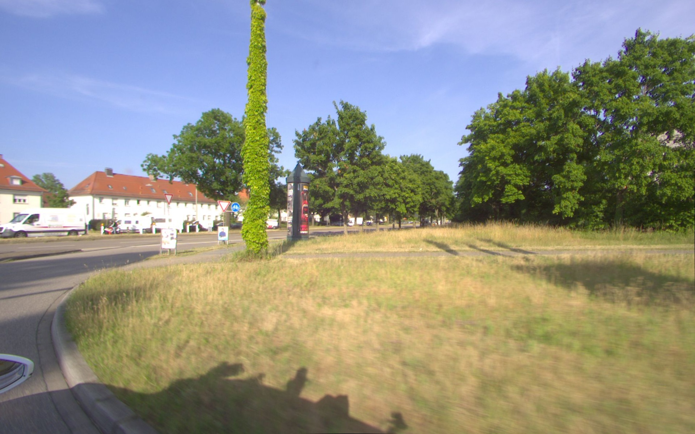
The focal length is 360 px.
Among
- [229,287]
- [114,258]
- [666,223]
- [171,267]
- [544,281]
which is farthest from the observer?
[666,223]

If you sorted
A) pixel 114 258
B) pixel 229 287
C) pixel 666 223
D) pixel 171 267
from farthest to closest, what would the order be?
pixel 666 223
pixel 114 258
pixel 171 267
pixel 229 287

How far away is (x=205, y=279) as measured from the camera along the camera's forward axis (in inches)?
328

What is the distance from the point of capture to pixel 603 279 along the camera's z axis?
8131mm

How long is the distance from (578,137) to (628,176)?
14.3 feet

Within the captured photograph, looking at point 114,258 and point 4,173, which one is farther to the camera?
point 4,173

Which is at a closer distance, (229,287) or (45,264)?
(229,287)

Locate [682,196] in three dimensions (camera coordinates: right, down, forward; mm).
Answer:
(18413, -1459, 19569)

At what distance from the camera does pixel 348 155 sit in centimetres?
2984

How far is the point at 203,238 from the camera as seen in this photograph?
108 ft

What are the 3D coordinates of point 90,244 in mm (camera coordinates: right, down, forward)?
(-17119, 1333, 23649)

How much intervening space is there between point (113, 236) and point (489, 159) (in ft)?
105

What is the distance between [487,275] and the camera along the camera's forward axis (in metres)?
8.99

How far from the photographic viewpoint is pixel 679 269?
994 cm

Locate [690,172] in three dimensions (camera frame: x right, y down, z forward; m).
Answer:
(19.23, -2.77, 19.97)

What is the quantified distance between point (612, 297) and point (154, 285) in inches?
352

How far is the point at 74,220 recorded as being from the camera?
3149cm

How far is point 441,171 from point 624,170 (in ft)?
159

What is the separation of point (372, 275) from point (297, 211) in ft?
51.8

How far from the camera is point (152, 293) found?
6.59m

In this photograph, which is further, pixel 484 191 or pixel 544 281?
pixel 484 191

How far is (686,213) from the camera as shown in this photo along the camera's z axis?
2258 centimetres

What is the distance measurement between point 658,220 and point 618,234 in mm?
3448
